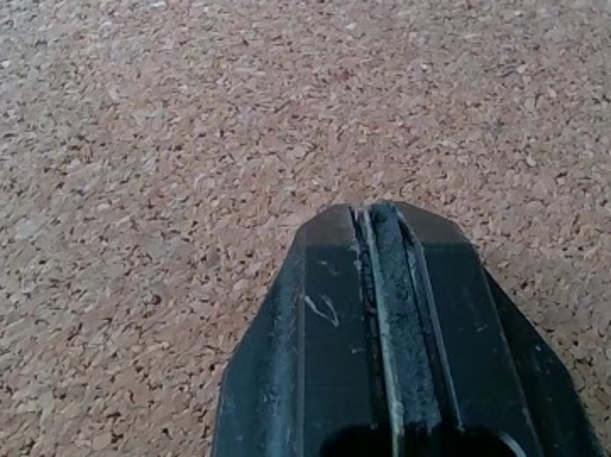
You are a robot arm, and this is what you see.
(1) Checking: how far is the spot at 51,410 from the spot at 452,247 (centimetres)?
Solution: 6.0 centimetres
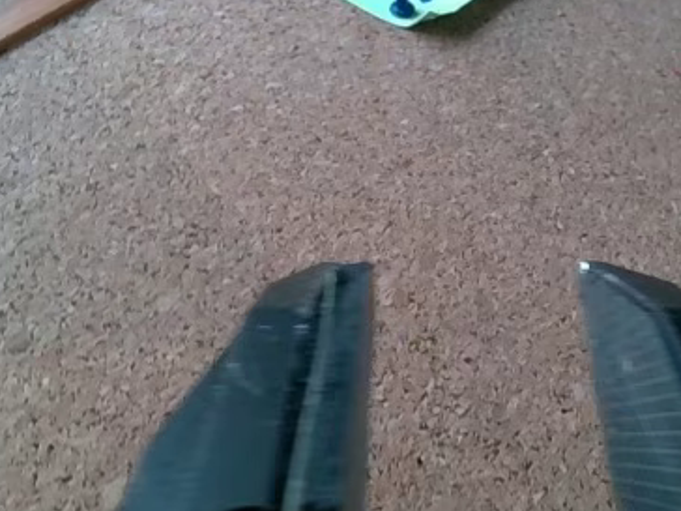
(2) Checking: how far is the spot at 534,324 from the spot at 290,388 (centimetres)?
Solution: 9.4 centimetres
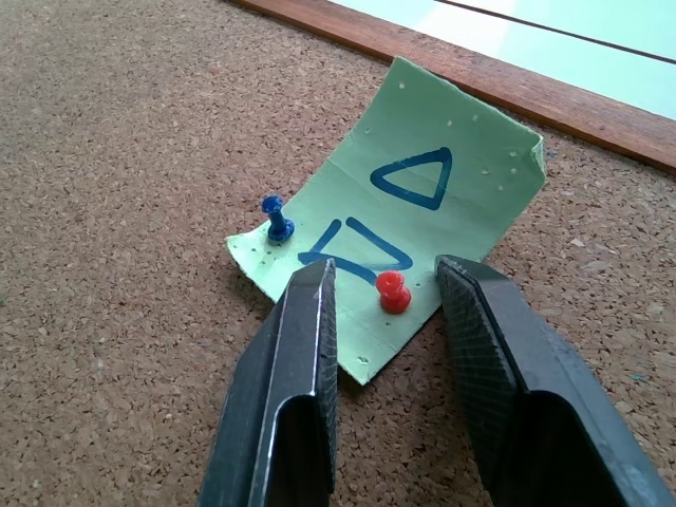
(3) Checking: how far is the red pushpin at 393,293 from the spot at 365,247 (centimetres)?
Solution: 1.8 centimetres
